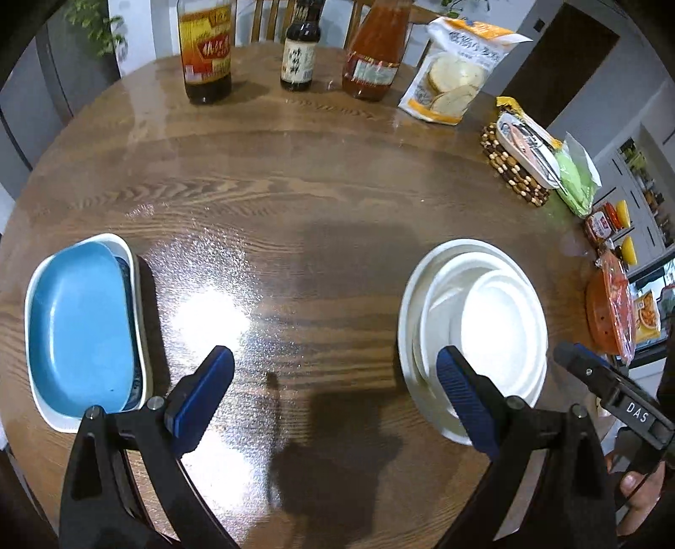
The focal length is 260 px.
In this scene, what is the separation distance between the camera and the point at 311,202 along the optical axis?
22.2cm

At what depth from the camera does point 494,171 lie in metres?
0.32

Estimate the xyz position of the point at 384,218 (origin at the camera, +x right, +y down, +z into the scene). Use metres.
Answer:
(0.042, -0.054, 0.232)

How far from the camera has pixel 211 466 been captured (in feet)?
0.42

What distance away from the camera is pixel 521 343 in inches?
5.56

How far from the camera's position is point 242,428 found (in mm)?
146

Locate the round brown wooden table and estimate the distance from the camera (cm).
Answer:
(321, 178), 23.4 cm

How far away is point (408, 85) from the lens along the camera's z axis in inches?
14.46

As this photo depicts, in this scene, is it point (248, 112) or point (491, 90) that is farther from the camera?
point (491, 90)

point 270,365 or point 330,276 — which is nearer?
point 270,365

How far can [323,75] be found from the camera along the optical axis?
320 millimetres

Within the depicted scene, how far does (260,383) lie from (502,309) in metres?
0.17

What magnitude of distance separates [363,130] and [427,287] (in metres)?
0.23

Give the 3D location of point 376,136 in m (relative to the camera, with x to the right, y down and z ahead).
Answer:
(0.045, -0.169, 0.278)

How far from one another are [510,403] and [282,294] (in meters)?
0.16

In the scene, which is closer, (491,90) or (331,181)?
(331,181)

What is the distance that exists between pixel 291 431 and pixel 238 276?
11.8 cm

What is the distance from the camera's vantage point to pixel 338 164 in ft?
0.81

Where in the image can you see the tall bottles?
(207, 51)
